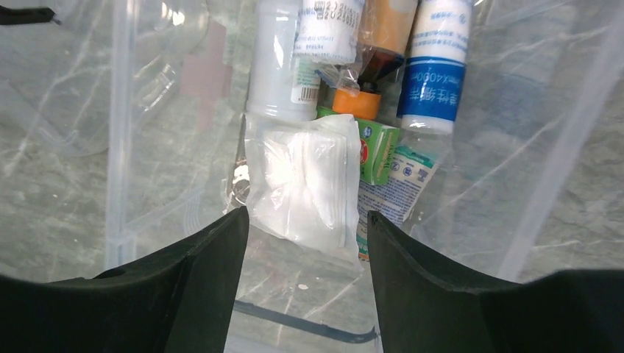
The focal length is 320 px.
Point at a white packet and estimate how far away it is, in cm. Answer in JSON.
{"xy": [302, 154], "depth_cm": 19.0}
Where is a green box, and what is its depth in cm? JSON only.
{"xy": [377, 134], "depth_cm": 17.8}
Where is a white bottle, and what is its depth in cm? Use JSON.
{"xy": [285, 81], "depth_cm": 18.3}
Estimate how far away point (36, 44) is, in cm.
24.4
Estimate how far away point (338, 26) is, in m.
0.147
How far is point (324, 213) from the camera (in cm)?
18.7
